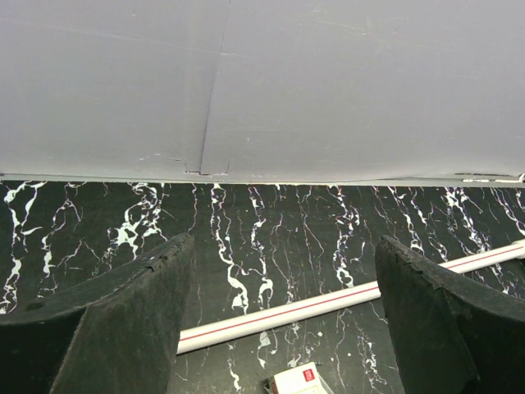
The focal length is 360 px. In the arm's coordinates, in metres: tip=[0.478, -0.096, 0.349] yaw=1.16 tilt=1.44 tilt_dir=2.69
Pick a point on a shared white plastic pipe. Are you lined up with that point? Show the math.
Shared white plastic pipe: at (210, 334)
Spot straight below the gripper: (205, 359)
Error right in the picture ≈ 0.001 m
Error up in the picture ≈ 0.026 m
Picture right, in the arm's axes = (cos(yaw), sin(yaw)) = (cos(1.16), sin(1.16)) = (0.399, 0.917)
Picture up, in the arm's axes = (-sin(yaw), cos(yaw)) = (-0.917, 0.399)
Move = error right × picture right + error up × picture up = 0.001 × (0.399, 0.917) + 0.026 × (-0.917, 0.399) = (-0.023, 0.011) m
New position = tip + move = (0.478, -0.096) + (-0.023, 0.011) = (0.455, -0.085) m
Distance to move = √((-0.023)² + 0.011²) = 0.025 m
Lined up (within 0.02 m)? 0.025 ≥ 0.02, so no
